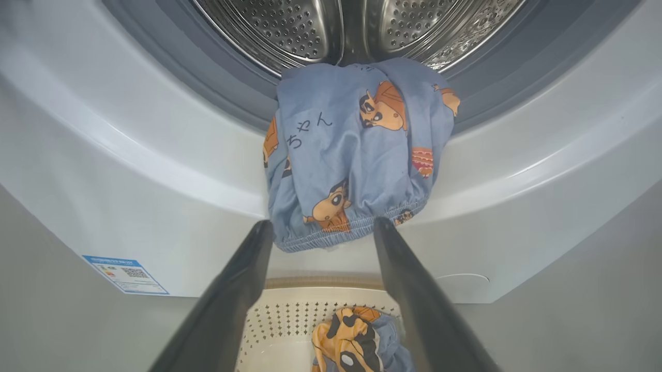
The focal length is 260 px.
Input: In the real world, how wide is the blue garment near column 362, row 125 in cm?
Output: 13.0 centimetres
